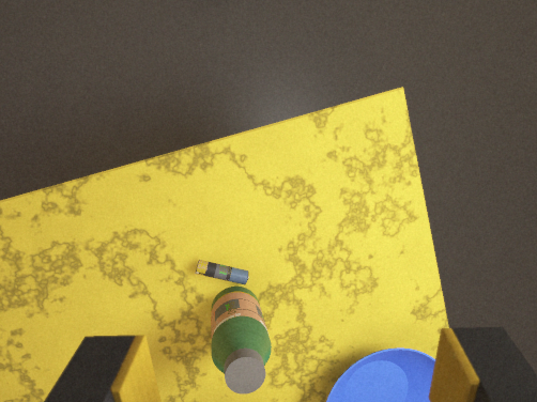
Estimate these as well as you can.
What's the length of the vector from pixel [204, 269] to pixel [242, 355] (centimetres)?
11.4
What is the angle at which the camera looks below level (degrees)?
79
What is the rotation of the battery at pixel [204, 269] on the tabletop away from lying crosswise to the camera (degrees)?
16
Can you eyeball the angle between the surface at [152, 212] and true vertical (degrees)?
90
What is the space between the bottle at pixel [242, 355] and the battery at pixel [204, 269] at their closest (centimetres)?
0.5
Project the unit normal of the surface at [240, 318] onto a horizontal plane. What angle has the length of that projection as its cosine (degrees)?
1
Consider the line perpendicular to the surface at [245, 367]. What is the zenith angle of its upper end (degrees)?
0
